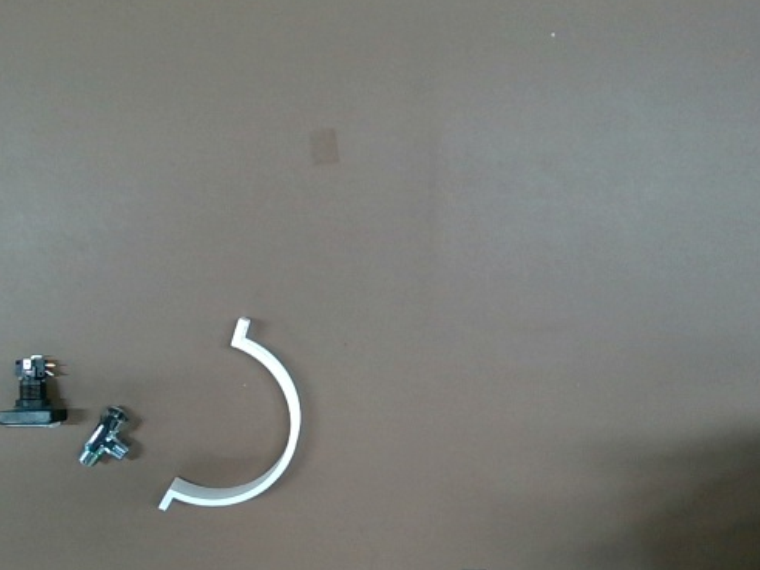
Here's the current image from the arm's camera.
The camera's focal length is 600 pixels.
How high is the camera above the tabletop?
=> 543 mm
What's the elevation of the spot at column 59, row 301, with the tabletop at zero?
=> 0 mm
